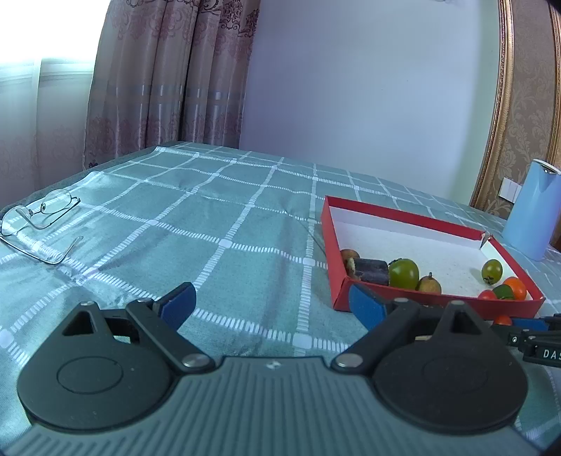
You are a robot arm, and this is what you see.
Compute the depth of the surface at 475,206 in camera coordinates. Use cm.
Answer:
Maybe 85.8 centimeters.
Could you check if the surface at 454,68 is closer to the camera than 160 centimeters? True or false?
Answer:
True
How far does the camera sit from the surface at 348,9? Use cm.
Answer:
Roughly 88.2 centimeters.
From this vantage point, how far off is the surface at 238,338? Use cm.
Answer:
15.6 centimeters from the camera.
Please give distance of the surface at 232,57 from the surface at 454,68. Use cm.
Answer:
104.1 centimeters
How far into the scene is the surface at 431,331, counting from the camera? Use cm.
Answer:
Estimated at 8.2 centimeters.
